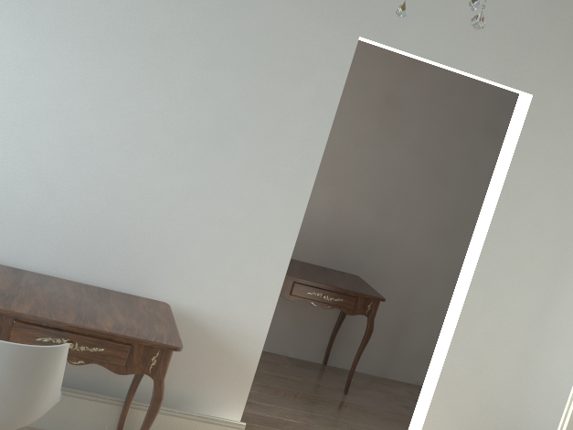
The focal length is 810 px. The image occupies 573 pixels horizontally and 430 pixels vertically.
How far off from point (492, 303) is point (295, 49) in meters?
1.57

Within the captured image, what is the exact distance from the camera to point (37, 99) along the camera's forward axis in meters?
3.29

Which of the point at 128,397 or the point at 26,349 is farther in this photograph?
the point at 128,397

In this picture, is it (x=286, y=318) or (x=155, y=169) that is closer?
(x=155, y=169)

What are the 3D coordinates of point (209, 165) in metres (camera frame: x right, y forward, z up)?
(-0.33, 3.51, 0.22)

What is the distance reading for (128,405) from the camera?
350cm

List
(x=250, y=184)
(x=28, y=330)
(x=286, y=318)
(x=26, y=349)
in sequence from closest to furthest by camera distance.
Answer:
(x=26, y=349) → (x=28, y=330) → (x=250, y=184) → (x=286, y=318)

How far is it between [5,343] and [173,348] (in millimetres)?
717

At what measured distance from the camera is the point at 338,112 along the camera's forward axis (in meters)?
5.29

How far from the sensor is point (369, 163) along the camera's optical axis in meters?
5.41

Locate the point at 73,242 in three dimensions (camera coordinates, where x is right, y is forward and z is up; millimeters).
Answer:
(-907, 3441, -118)

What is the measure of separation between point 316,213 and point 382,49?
1.16 meters

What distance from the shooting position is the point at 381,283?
18.4 ft

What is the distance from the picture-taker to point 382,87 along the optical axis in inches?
210

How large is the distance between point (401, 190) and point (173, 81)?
249 cm

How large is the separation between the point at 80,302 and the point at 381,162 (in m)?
2.79

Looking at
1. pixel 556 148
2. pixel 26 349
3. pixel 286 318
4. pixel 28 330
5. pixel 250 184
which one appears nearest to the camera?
pixel 26 349

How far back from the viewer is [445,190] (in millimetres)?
5587

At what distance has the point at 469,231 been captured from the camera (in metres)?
5.69

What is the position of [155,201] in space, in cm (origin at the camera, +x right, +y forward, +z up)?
(-56, 349, 6)

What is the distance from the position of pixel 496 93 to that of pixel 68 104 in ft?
10.6

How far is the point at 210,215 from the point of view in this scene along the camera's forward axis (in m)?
3.56
